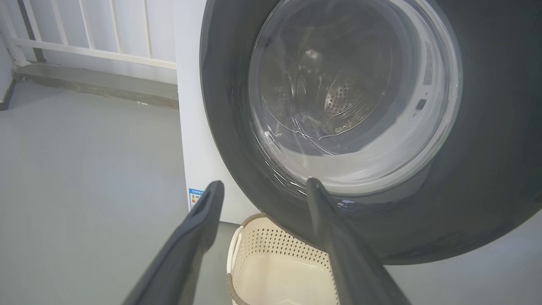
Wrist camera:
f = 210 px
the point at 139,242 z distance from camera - 498 millimeters
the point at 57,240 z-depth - 460 millimeters
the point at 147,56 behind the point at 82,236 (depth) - 536 millimeters
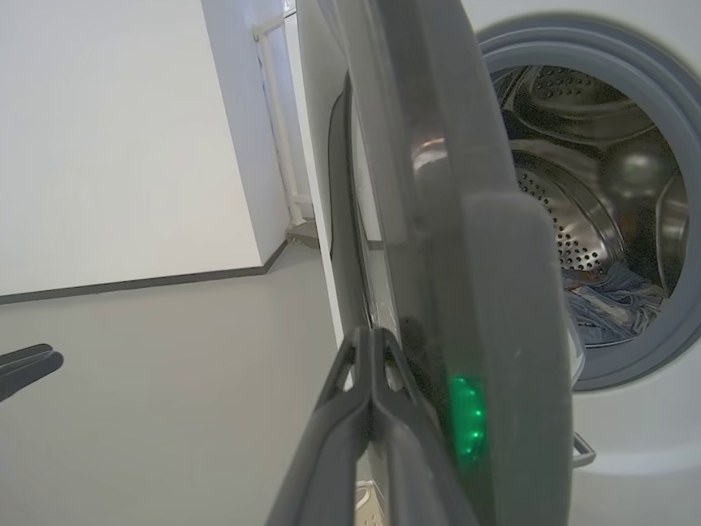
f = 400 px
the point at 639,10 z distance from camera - 242 millimeters
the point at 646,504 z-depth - 332 millimeters
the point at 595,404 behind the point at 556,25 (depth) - 87 millimeters
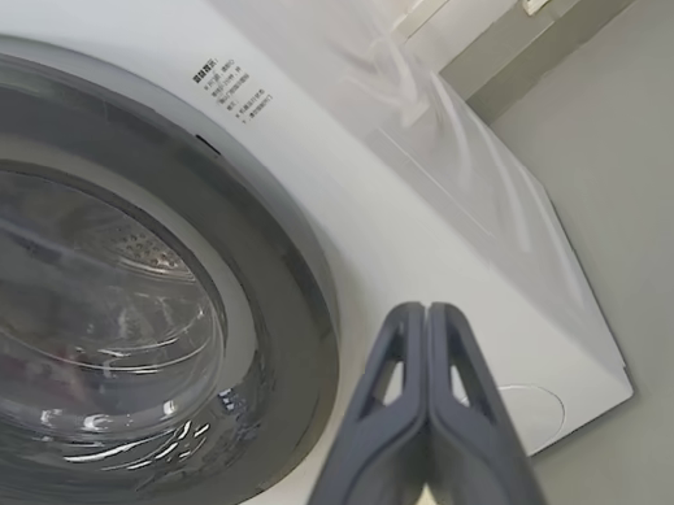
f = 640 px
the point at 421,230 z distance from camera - 468 millimeters
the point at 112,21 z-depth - 401 millimeters
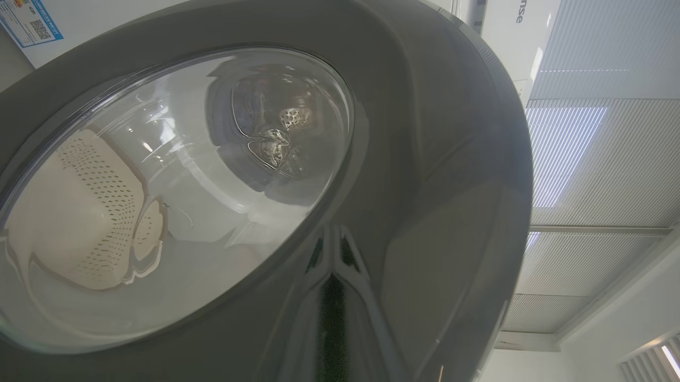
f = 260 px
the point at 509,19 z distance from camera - 282 millimeters
